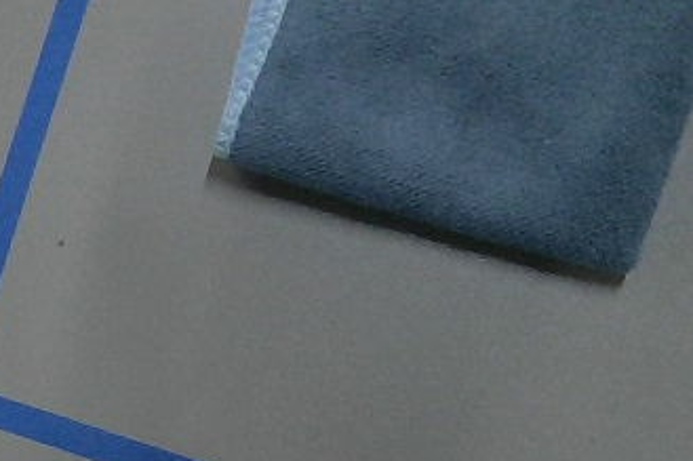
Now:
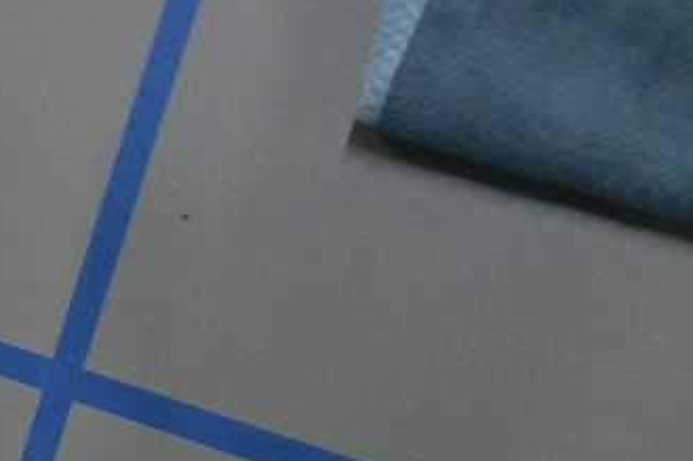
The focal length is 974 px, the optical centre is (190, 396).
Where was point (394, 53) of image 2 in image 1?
[242, 94]
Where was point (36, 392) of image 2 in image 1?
out of view
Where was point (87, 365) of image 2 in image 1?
out of view
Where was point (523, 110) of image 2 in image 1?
[359, 145]
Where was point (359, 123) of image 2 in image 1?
[215, 157]
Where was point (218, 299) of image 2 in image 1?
[90, 319]
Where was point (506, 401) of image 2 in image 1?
[352, 410]
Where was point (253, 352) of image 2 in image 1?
[123, 368]
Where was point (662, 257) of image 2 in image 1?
[489, 278]
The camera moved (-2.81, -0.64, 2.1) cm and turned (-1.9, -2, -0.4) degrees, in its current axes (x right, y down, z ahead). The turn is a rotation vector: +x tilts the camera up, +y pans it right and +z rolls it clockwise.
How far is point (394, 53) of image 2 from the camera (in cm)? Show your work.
In image 1: (242, 94)
Lens distortion: small
Corrected for the turn = (242, 94) rotated by (1.9, 2, 0.4) degrees = (279, 58)
Parallax in x = 279 − 394 = -115 px
Pixels from centre = 279 − 190 = 89 px
Depth = (focal length × move right − pixels from centre × move ahead) / parallax = (974 × (-2.81) − 89 × 2.1) / (-115) = (-2736.94 − 186.9) / (-115) = -2923.84 / (-115) = 25.4 cm
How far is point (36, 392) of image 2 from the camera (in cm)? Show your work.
In image 1: out of view, so can't triangulate
Depth by eye ≈ 29.1 cm
